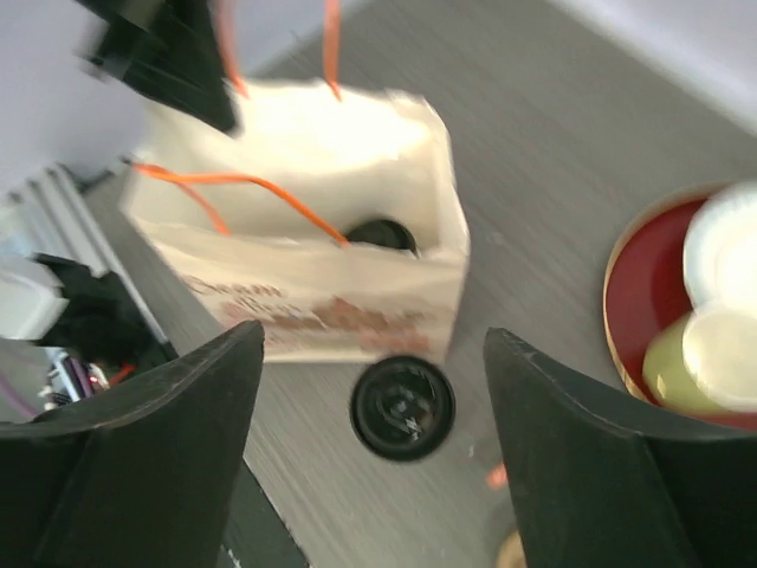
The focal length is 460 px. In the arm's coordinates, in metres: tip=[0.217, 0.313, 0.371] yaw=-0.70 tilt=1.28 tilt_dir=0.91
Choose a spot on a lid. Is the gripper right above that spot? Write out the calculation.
Lid: at (403, 399)
Where the gripper would land: (415, 422)
Offset right in the picture ≈ -0.008 m
Offset up in the picture ≈ 0.018 m
Picture right, in the arm's axes = (cos(yaw), sin(yaw)) = (cos(-0.70), sin(-0.70)) = (0.765, -0.644)
Picture up, in the arm's axes = (-sin(yaw), cos(yaw)) = (0.644, 0.765)
Move = offset right × picture right + offset up × picture up = -0.008 × (0.765, -0.644) + 0.018 × (0.644, 0.765) = (0.005, 0.019) m
New position = tip + move = (0.217, 0.313) + (0.005, 0.019) = (0.222, 0.332) m
Length of the move = √(0.005² + 0.019²) = 0.01965 m
Lined up (within 0.02 m)? 0.01965 < 0.02, so yes
